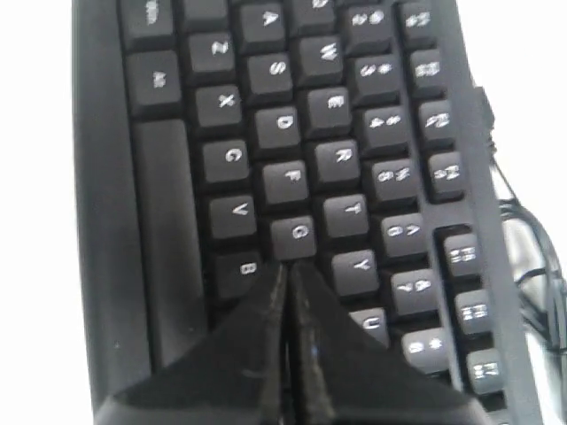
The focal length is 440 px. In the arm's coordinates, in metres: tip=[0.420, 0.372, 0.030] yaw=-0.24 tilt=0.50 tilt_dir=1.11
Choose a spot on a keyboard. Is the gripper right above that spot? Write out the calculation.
Keyboard: pixel (168, 221)
Going straight down, the gripper lands at: (278, 306)
Offset right in the image ≈ -0.035 m
Offset up in the image ≈ 0.026 m
Image right, in the arm's axes = (cos(yaw), sin(yaw)) = (cos(-0.24), sin(-0.24)) = (0.971, -0.238)
Image up, in the arm's axes = (-sin(yaw), cos(yaw)) = (0.238, 0.971)
Move = offset right · image right + offset up · image up = -0.035 · (0.971, -0.238) + 0.026 · (0.238, 0.971) = (-0.028, 0.034) m
Target = tip + move = (0.420, 0.372) + (-0.028, 0.034) = (0.392, 0.406) m
Length of the move = √((-0.028)² + 0.034²) = 0.044 m
Lined up (within 0.02 m)? 0.044 ≥ 0.02, so no
